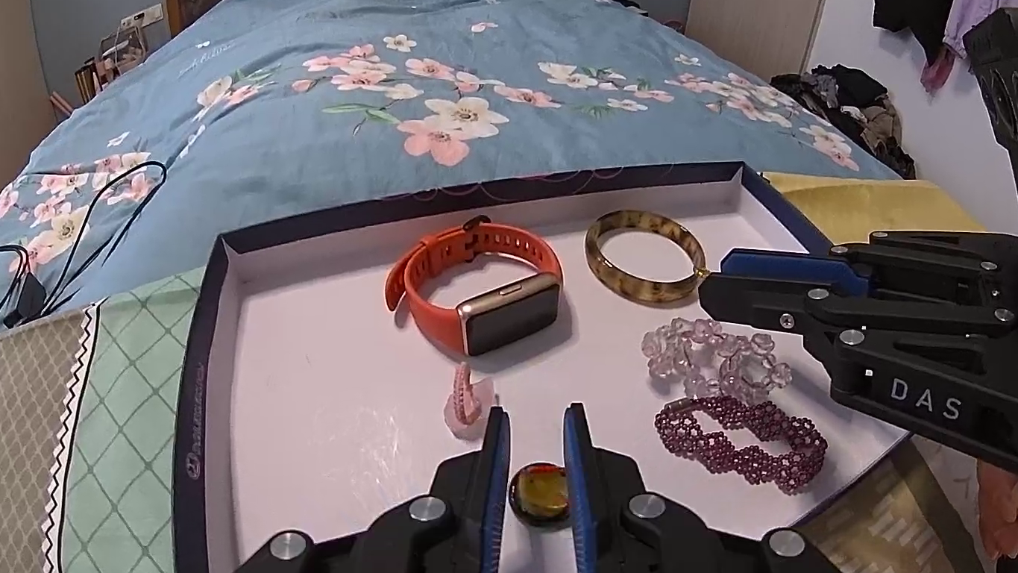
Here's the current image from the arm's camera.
What's the orange watch at (497, 318)'s width?
A) 6.6 centimetres B) 4.6 centimetres
A
How far apart are the tray at (311, 399) and the orange watch at (497, 318) in real space, point to point?
A) 4.1 centimetres B) 7.9 centimetres
B
